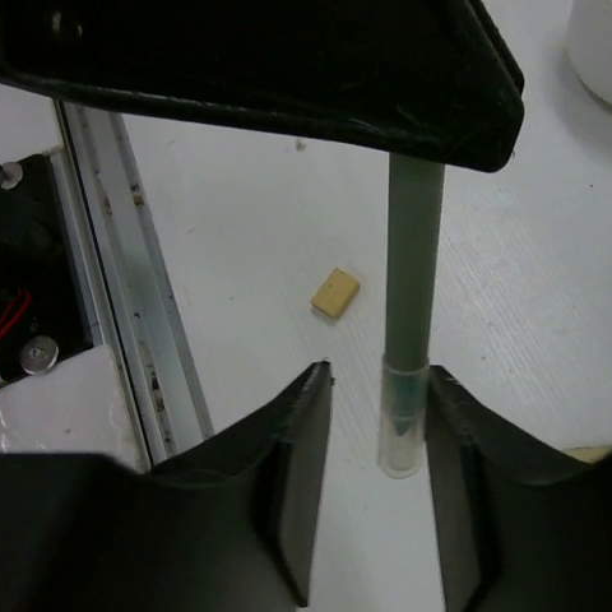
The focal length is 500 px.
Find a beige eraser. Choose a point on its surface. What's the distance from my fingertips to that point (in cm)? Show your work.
Where the fingertips would meet: at (374, 374), depth ≈ 14.9 cm
Beige eraser: at (337, 292), depth ≈ 36.5 cm
Forward = object depth - fingertip depth = 36.5 - 14.9 = 21.6 cm
Right of the fingertips ≈ -2.7 cm
Down from the fingertips ≈ -2.9 cm
Total distance = √(forward² + right² + down²) = √(21.6² + (-2.7)² + (-2.9)²) = 22.0 cm
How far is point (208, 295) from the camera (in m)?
0.39
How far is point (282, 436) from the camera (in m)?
0.09
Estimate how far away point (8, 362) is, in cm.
37.6
